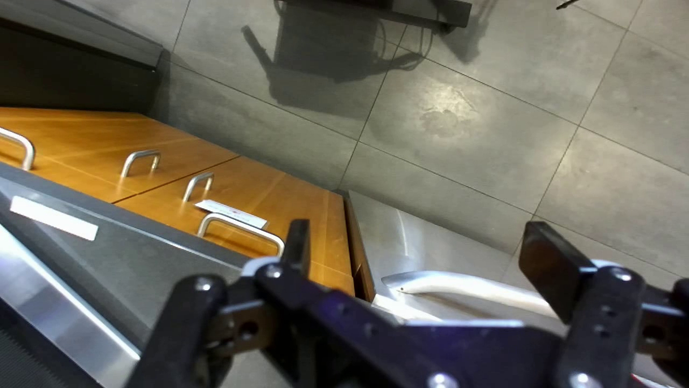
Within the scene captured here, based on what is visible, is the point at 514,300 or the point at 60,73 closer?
the point at 514,300

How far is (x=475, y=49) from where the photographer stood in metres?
1.04

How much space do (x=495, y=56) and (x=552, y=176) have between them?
1.213 feet

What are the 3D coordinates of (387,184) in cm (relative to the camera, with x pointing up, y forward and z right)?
(2.7, 110.5, 12.0)

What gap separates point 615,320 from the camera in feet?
0.29

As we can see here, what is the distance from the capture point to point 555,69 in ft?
3.46

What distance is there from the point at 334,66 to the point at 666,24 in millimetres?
874

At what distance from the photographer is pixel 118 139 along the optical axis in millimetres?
705

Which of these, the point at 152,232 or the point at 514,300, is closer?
the point at 152,232

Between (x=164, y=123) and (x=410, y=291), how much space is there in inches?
34.98

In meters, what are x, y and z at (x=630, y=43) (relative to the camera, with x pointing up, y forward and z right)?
(0.396, 1.043, 0.754)

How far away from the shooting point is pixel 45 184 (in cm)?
36.7

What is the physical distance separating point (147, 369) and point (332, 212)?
2.451ft

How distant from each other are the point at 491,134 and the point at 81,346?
102.4 centimetres

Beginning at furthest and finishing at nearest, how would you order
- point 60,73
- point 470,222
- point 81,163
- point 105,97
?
point 470,222 → point 105,97 → point 60,73 → point 81,163

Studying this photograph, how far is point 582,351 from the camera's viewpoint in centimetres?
7.7

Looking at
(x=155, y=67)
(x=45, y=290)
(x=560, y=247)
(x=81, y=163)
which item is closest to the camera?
(x=560, y=247)

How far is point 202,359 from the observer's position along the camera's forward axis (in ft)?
0.27

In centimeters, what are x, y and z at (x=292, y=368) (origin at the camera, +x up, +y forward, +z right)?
(-4.6, 10.4, -1.4)

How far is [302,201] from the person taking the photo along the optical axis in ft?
2.63

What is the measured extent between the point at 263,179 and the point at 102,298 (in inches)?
19.80

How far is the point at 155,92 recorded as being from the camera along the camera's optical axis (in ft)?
3.44

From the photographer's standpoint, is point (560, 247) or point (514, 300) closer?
point (560, 247)
